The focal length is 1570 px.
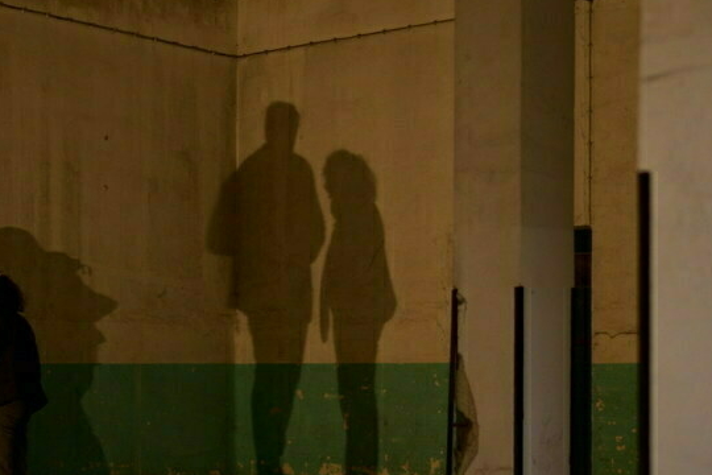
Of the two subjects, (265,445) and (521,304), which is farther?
(265,445)

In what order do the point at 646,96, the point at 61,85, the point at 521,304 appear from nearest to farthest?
the point at 646,96
the point at 521,304
the point at 61,85

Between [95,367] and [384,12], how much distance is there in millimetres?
3861

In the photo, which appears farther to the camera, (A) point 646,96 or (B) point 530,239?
(B) point 530,239

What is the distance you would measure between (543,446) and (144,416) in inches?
225

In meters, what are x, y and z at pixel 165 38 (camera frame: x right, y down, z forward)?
(-1.66, -1.73, 13.75)

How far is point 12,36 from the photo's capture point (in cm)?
1247

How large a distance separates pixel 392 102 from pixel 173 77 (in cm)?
198

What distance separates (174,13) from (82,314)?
2.85 metres

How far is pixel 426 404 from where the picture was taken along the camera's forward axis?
13.0m

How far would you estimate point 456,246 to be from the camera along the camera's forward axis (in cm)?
871

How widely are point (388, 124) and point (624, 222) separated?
243 centimetres

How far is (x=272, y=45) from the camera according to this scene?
14.2 m

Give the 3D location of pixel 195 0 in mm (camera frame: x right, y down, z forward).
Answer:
(-1428, -2107, 14067)

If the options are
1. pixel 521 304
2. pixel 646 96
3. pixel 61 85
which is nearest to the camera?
pixel 646 96

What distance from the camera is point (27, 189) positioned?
491 inches

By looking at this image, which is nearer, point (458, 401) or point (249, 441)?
point (458, 401)

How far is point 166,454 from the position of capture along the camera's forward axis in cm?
1351

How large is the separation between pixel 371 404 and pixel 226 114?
10.00 feet

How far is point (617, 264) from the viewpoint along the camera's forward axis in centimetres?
1192

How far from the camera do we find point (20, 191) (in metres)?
12.4

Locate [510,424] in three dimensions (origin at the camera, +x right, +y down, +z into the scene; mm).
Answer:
(824, 992, 8353)

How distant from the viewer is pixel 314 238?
543 inches
